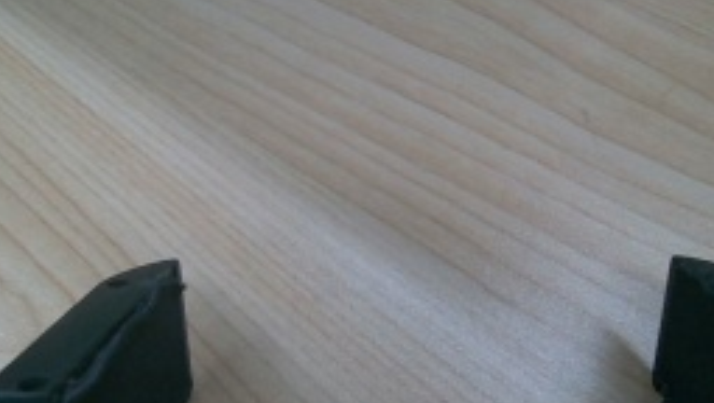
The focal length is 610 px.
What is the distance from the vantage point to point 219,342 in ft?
0.341

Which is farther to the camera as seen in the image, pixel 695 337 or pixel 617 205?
pixel 617 205

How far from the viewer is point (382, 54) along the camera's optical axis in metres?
0.139

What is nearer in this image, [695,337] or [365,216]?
[695,337]

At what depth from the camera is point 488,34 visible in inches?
5.60

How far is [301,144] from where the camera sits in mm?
125

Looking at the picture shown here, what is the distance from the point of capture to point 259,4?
15.0cm

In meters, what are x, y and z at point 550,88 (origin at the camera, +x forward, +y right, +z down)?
(0.133, 0.042, -0.024)

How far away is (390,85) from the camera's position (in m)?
0.134

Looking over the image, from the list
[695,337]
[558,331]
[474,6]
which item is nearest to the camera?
[695,337]

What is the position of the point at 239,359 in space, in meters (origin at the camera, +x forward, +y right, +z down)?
(0.102, -0.020, 0.027)

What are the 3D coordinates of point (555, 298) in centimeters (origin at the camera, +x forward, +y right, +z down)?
(10.7, 3.6, 1.7)

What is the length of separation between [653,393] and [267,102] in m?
0.093

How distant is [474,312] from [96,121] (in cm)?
8.7

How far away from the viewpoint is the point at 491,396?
0.321ft

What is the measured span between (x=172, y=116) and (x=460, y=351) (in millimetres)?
77

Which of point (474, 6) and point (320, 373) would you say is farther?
point (474, 6)

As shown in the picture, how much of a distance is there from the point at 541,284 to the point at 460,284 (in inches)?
0.58

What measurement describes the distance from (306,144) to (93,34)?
61 millimetres

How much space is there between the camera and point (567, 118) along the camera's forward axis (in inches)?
5.02

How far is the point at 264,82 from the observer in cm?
13.5

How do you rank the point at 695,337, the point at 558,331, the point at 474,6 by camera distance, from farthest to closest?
the point at 474,6, the point at 558,331, the point at 695,337
